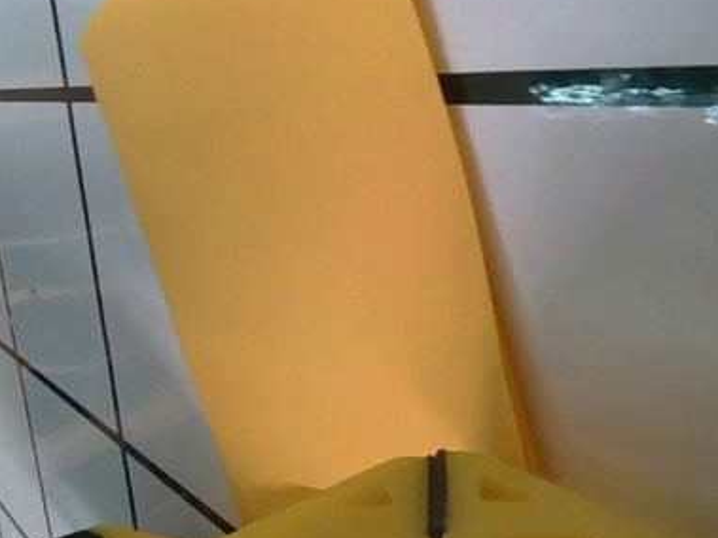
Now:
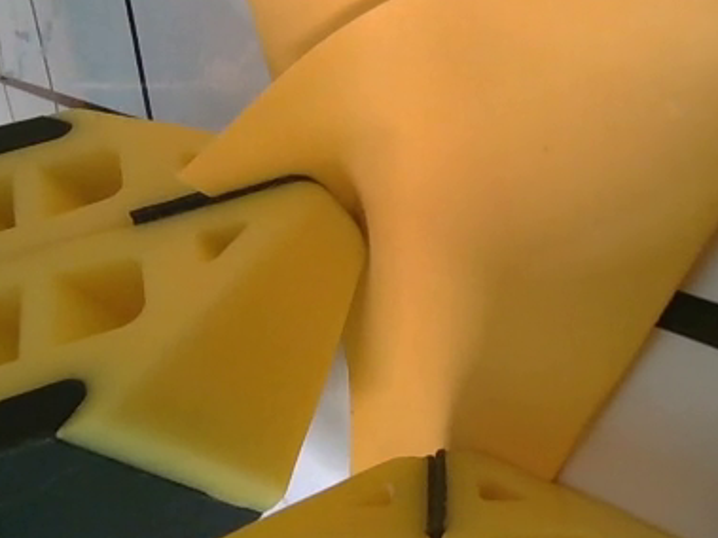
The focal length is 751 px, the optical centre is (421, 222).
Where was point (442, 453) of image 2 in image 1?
on the gripper
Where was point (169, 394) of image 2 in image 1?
out of view
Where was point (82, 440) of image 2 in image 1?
out of view
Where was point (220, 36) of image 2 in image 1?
[189, 425]
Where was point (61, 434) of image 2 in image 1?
out of view
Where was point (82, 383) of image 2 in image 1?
out of view
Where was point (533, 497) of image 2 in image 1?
on the gripper
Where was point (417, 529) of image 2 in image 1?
on the gripper
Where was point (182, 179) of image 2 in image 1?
out of view
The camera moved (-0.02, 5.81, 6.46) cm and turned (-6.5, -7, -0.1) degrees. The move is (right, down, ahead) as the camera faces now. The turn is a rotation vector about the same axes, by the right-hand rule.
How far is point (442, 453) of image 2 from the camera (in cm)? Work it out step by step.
In image 1: it moves with the camera, so can't triangulate
Depth by eye: about 9.0 cm
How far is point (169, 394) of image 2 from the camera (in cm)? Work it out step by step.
In image 1: out of view, so can't triangulate
Depth by eye: about 7.5 cm
